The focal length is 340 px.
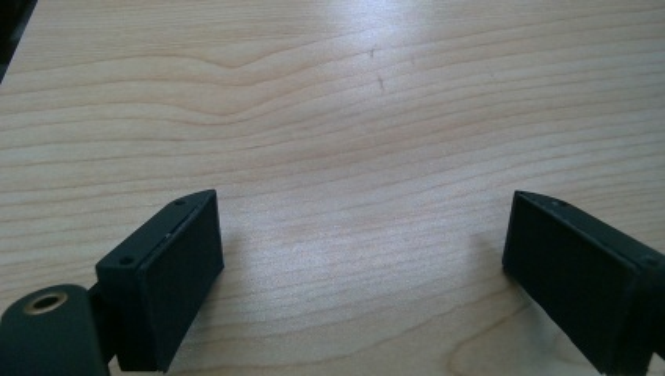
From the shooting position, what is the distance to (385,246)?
0.109 meters

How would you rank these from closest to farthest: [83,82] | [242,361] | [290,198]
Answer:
[242,361], [290,198], [83,82]

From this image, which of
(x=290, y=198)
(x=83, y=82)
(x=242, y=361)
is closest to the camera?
(x=242, y=361)

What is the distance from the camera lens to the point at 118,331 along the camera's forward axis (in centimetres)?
6.1

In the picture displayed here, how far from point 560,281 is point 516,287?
30 millimetres

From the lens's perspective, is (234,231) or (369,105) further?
(369,105)

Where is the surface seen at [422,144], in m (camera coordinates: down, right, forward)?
(-0.016, 0.034, 0.127)

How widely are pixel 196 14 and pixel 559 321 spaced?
0.599 ft

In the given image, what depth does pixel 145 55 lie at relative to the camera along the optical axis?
149 millimetres

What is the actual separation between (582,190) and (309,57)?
0.385ft

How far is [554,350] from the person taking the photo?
95 millimetres

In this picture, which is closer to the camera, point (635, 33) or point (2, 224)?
point (2, 224)

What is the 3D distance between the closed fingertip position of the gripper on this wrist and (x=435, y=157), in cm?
3.6

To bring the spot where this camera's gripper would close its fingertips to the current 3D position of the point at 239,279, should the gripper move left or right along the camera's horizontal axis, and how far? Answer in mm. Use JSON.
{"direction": "left", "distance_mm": 38}

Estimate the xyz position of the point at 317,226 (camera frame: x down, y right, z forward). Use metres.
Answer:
(0.013, -0.005, 0.113)

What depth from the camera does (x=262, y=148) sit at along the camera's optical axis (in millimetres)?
127

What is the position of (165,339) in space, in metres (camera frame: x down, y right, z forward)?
(0.029, -0.032, 0.065)

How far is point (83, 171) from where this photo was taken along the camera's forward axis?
12.3cm

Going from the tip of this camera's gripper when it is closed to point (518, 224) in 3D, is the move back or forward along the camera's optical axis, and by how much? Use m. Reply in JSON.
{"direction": "back", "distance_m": 0.027}

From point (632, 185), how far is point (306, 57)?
0.133 m

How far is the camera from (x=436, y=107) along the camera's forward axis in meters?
0.136

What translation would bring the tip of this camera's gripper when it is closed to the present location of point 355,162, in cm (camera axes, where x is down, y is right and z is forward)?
(-1.7, -0.1, 1.0)

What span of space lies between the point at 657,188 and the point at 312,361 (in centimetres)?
13.1

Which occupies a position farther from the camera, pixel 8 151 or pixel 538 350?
pixel 8 151

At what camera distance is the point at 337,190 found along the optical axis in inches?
4.67

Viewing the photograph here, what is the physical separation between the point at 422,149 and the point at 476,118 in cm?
2.7

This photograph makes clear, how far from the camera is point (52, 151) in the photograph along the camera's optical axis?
127mm
